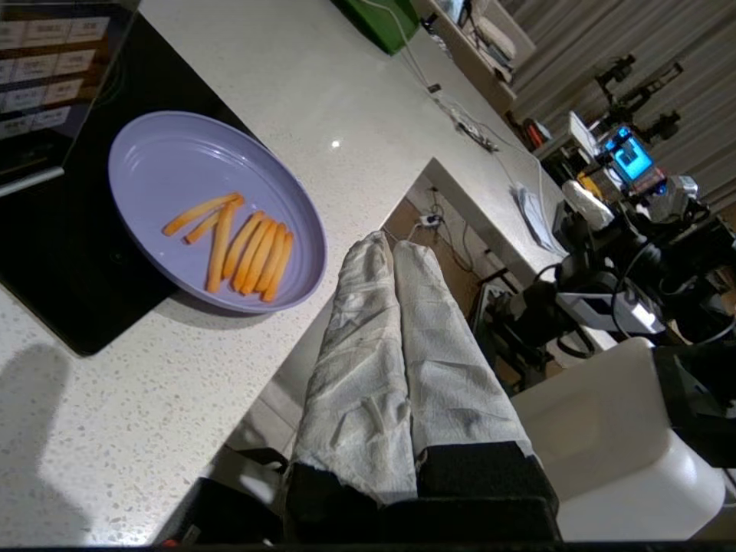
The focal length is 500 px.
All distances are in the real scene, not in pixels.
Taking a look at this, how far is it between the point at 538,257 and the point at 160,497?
0.806 m

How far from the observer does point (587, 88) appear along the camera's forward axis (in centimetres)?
349.6

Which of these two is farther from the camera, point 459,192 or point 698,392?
point 459,192

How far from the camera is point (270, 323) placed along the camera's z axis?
0.412 m

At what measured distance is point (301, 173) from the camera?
0.554m

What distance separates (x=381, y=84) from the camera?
0.835 m

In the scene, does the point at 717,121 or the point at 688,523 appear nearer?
the point at 688,523

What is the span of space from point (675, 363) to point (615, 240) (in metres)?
0.283

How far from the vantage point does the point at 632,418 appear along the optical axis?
371 mm

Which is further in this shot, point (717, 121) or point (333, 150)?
point (717, 121)

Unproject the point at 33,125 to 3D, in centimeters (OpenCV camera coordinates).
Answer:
(-17.6, -7.9, 25.4)

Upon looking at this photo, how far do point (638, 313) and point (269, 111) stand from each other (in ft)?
1.680

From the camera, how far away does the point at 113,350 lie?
1.017 ft

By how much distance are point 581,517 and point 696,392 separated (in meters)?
0.118

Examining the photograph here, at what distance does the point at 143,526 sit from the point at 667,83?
3.882 m

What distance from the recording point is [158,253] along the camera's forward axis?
356 mm

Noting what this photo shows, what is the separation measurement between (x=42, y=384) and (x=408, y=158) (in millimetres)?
599

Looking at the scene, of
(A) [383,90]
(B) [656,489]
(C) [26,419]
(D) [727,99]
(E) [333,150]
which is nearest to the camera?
(C) [26,419]

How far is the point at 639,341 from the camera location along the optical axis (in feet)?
1.402

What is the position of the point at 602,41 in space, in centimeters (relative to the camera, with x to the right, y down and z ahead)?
(153.4, -154.1, 338.7)

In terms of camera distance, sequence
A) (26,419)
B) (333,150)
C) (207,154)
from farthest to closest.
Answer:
(333,150), (207,154), (26,419)

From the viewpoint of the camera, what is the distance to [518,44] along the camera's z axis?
3226 mm

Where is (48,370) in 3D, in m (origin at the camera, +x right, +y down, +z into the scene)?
(-0.185, 0.055, 0.278)
